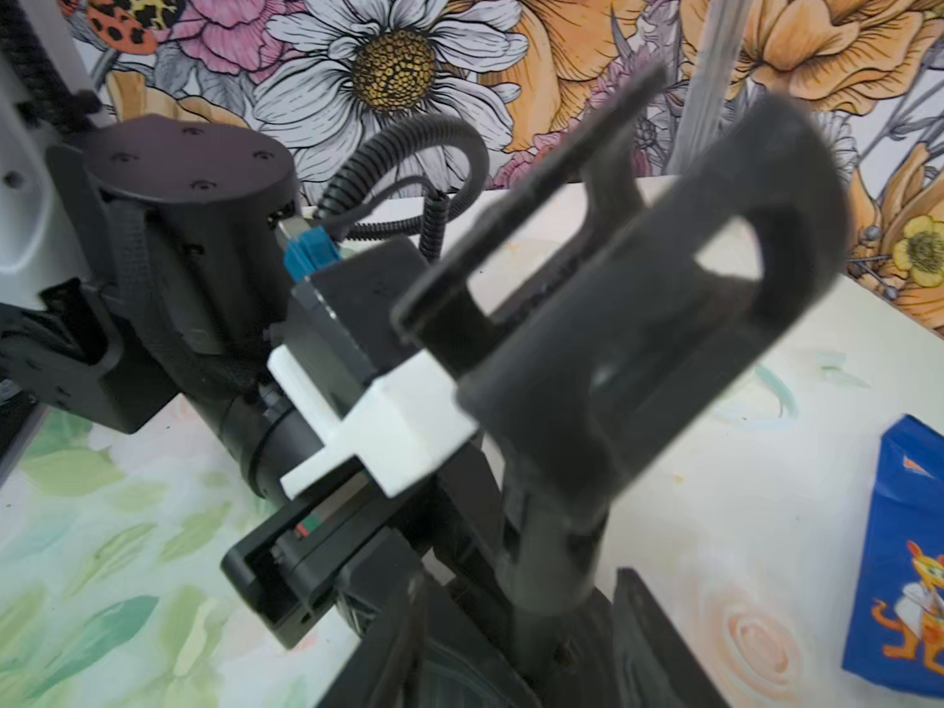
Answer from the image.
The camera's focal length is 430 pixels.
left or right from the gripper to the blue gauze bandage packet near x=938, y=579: Right.
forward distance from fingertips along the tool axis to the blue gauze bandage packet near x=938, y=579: 7.2 cm.
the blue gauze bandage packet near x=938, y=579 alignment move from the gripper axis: 19.6 cm right, 9.3 cm down.
